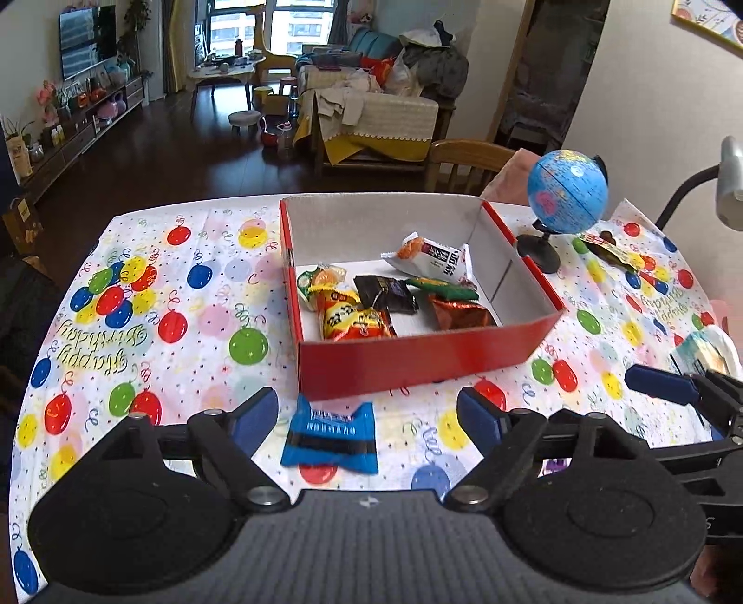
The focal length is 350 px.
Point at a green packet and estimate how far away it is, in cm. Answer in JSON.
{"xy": [445, 288], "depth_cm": 39.6}
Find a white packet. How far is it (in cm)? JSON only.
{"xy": [429, 258], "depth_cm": 45.0}
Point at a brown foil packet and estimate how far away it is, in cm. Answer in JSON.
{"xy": [459, 312], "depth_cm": 38.5}
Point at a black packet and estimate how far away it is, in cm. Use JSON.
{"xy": [385, 293], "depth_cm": 41.1}
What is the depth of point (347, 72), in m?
2.034
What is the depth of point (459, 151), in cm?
85.2
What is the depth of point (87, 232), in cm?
151.4
